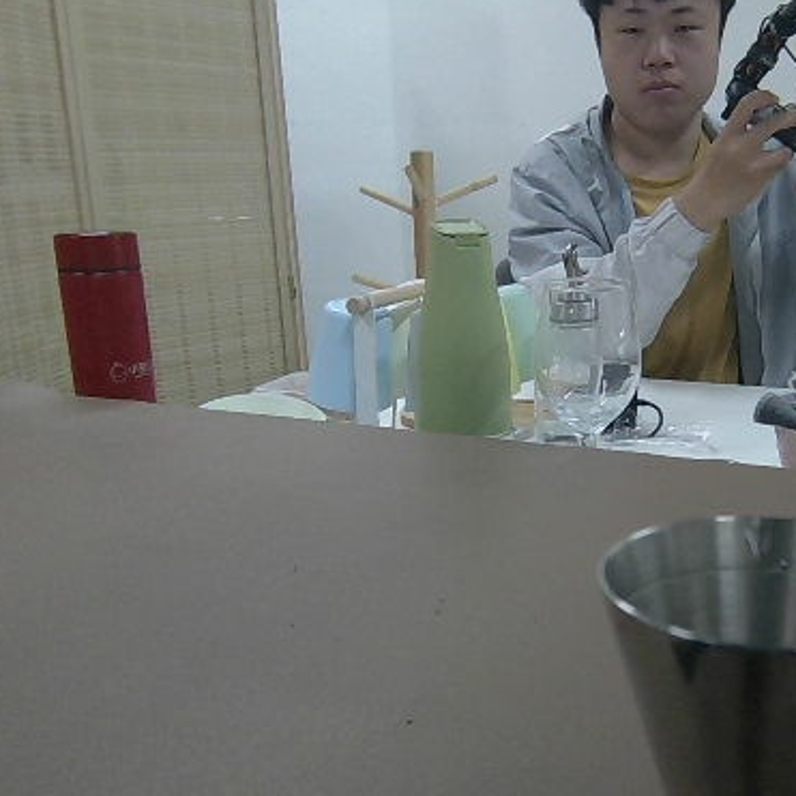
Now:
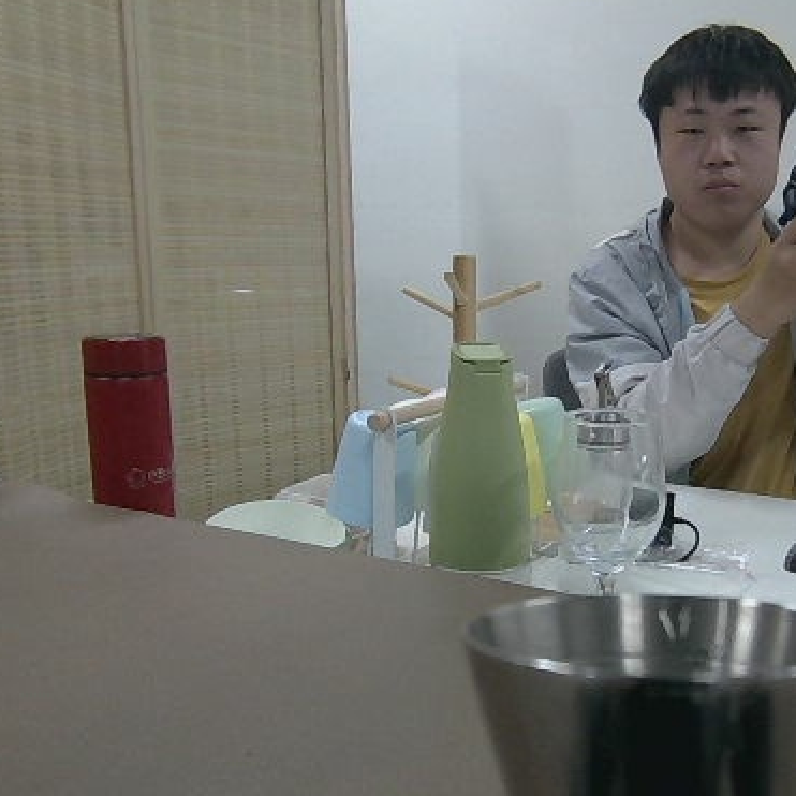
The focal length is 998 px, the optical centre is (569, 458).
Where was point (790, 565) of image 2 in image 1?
[758, 417]
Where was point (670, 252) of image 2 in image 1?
[611, 149]
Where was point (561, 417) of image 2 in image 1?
[530, 298]
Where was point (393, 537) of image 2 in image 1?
[376, 420]
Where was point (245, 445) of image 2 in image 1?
[196, 365]
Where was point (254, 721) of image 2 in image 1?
[290, 550]
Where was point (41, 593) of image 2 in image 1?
[54, 467]
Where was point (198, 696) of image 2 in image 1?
[232, 535]
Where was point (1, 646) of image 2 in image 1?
[29, 508]
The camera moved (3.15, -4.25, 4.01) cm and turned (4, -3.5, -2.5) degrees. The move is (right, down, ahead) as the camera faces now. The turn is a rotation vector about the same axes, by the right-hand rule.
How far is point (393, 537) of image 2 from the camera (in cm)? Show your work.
Match in image 1: (376, 420)
Lens distortion: small
Corrected for the turn = (376, 420) rotated by (-4, 3.5, 2.5) degrees = (439, 483)
Disparity in y = 483 - 537 = -54 px
Pixels from centre = 483 - 458 = 25 px
Depth = (focal length * move down - pixels from centre * move ahead) / disparity = (998 * (-4.25) - 25 * 4.01) / (-54) = (-4241.5 - 100.25) / (-54) = -4341.75 / (-54) = 80.4 cm
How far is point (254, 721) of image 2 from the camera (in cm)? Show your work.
Match in image 1: (290, 550)
Lens distortion: small
Corrected for the turn = (290, 550) rotated by (-4, 3.5, 2.5) degrees = (347, 608)
Disparity in y = 608 - 721 = -113 px
Pixels from centre = 608 - 458 = 150 px
Depth = (focal length * move down - pixels from centre * move ahead) / disparity = (998 * (-4.25) - 150 * 4.01) / (-113) = (-4241.5 - 601.5) / (-113) = -4843 / (-113) = 42.9 cm
